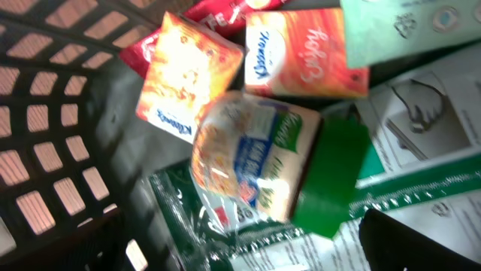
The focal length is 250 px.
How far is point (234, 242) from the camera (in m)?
0.193
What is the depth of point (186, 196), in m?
0.205
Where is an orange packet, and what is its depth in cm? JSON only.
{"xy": [198, 59], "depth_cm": 15.3}
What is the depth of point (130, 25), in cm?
15.7
